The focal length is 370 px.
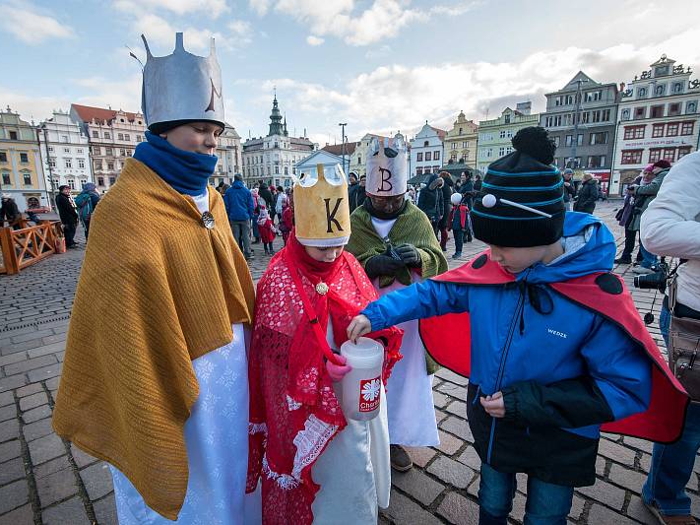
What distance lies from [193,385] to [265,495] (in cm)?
89

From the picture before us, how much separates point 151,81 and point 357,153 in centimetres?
7842

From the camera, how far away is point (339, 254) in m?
2.06

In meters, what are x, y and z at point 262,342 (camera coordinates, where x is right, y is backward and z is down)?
(-0.44, -1.86, 0.40)

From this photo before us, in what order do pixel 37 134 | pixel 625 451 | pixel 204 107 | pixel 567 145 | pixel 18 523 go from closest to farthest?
1. pixel 204 107
2. pixel 18 523
3. pixel 625 451
4. pixel 567 145
5. pixel 37 134

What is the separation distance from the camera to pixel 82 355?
1.47 meters

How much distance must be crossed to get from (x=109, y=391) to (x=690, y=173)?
2.82 metres

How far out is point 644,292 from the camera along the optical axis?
21.4ft

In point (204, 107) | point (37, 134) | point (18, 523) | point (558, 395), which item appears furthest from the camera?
point (37, 134)

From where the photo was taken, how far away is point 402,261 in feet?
8.28

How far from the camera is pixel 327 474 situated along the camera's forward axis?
1910 millimetres

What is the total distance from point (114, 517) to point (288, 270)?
195 cm

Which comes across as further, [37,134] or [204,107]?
[37,134]

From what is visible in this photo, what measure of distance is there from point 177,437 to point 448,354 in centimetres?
145

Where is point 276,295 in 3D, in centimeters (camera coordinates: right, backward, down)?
(-37, -187, 16)

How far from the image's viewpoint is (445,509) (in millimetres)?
2350

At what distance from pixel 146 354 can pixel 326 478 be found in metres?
1.12

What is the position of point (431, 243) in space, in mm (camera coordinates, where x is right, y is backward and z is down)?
(612, -2835, -140)

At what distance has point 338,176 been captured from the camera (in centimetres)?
201

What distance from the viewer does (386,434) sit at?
2143 millimetres

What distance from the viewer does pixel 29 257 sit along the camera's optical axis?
11.8m

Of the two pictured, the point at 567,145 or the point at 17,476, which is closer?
the point at 17,476
